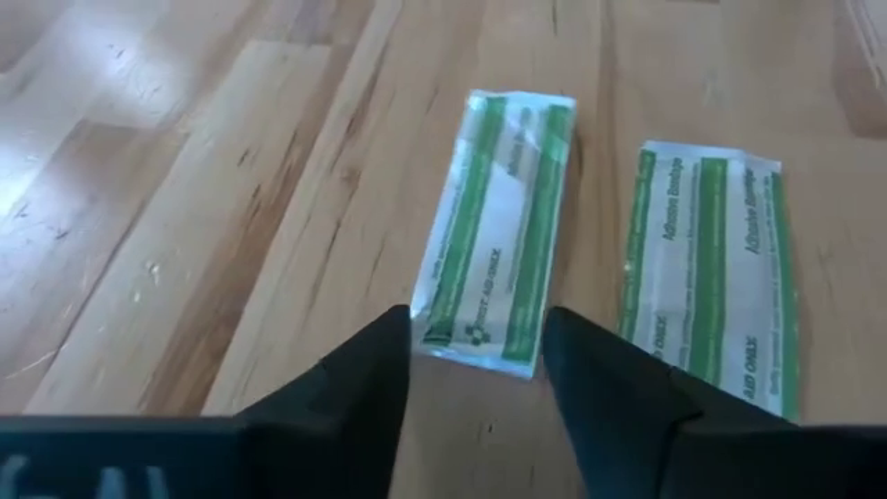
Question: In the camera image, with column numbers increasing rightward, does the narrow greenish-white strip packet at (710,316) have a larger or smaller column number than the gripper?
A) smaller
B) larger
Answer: B

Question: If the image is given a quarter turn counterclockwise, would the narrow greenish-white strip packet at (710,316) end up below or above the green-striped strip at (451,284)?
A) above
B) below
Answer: A

